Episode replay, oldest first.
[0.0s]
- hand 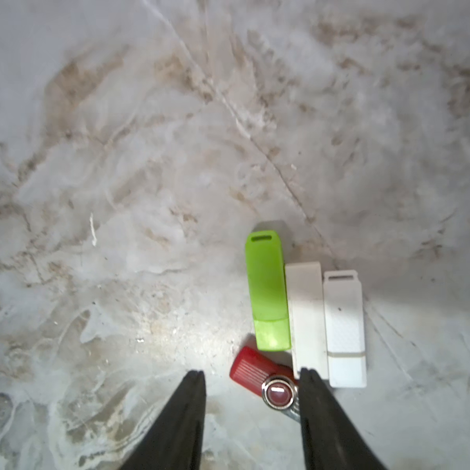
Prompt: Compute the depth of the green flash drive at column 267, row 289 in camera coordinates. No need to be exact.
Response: 133 millimetres.

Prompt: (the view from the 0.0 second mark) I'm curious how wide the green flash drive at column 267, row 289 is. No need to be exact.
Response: 18 millimetres.

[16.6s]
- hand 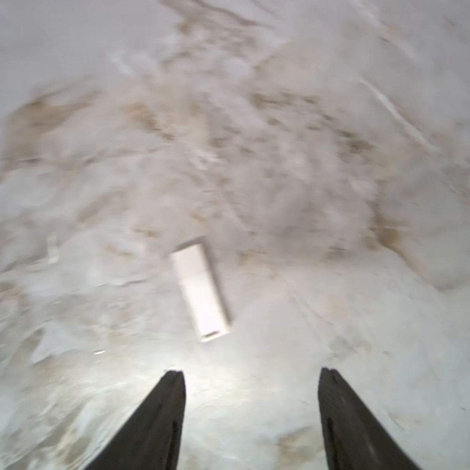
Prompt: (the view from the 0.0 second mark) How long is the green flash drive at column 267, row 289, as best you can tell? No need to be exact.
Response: 58 millimetres.

